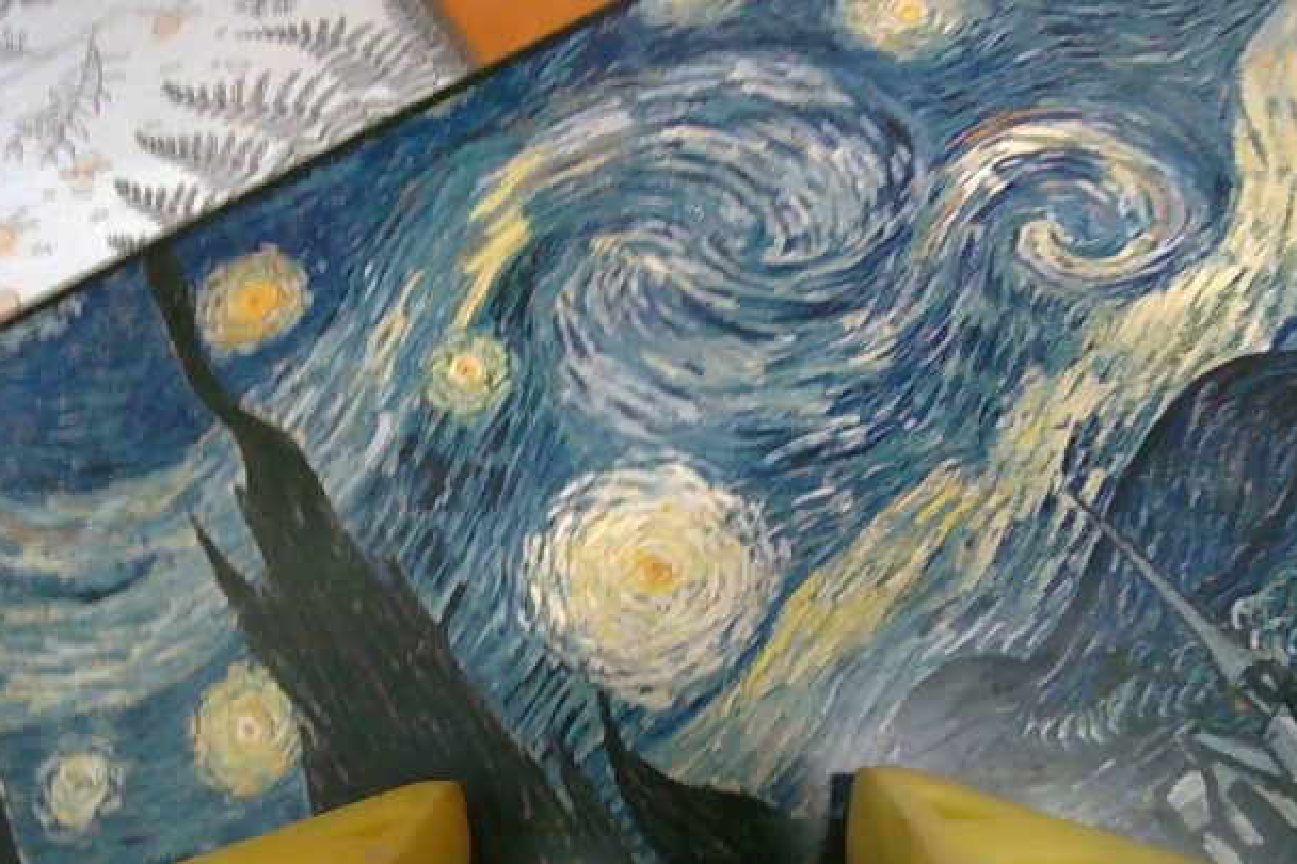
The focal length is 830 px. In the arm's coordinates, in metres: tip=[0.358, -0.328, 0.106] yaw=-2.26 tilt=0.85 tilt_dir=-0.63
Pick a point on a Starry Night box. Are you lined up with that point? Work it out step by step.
Starry Night box: pixel (660, 406)
Where the gripper would land if it went straight down: (661, 818)
Error right in the image ≈ 0.000 m
Error up in the image ≈ 0.058 m
Image right, in the arm's axes = (cos(yaw), sin(yaw)) = (cos(-2.26), sin(-2.26)) = (-0.636, -0.772)
Image up, in the arm's axes = (-sin(yaw), cos(yaw)) = (0.772, -0.636)
Move = error right × image right + error up × image up = 0.000 × (-0.636, -0.772) + 0.058 × (0.772, -0.636) = (0.045, -0.037) m
Goal = tip + move = (0.358, -0.328) + (0.045, -0.037) = (0.403, -0.365) m
Distance to move = √(0.045² + (-0.037)²) = 0.058 m
Lined up (within 0.02 m)? 0.058 ≥ 0.02, so no
